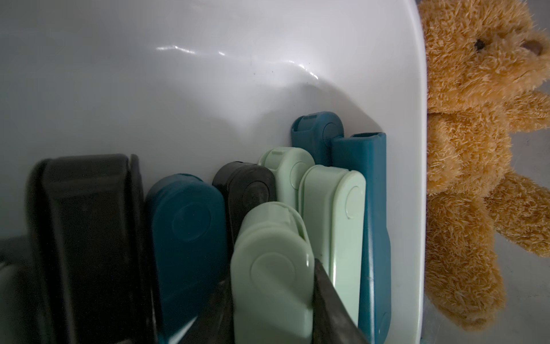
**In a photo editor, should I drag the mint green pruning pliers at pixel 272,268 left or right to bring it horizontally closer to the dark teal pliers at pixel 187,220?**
left

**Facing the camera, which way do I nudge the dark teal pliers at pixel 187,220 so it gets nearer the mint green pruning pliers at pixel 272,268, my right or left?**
left

